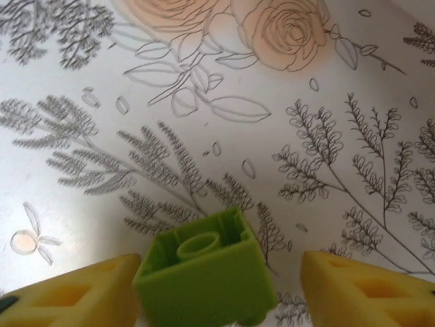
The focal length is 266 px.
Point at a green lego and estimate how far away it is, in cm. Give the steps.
Location: (204, 279)
Endpoints: (141, 302), (264, 259)
Size in the image = sqrt((264 - 141)**2 + (302 - 259)**2) = 130 px
Physical size ~ 3.1 cm
Depth = focal length * physical size / size in the image = 266 * 3.1 / 130 = 6.3 cm
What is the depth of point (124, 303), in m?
0.078
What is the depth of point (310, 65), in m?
0.091
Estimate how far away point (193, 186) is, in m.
0.092
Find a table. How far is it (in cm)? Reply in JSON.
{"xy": [204, 81], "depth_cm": 8.9}
